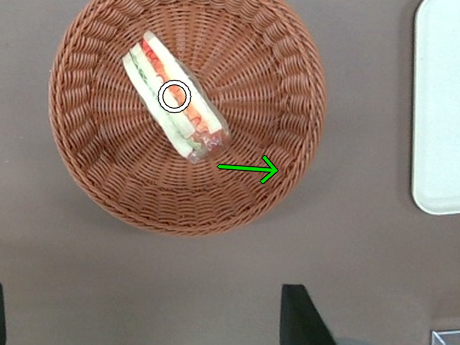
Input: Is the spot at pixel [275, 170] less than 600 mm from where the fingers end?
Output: Yes
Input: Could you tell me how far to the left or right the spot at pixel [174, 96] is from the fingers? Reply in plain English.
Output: Centering the tool tip on the spot at pixel [174, 96] calls for a sideways translation of 8 mm to the right.
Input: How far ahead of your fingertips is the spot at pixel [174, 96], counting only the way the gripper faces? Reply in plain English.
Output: The forward offset of the spot at pixel [174, 96] from the gripper's fingertips along the gripper's axis is 302 mm.
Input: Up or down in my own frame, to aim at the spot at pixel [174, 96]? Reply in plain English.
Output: Going by the hand-eye camera, the hand must shift toward the spot at pixel [174, 96] up.
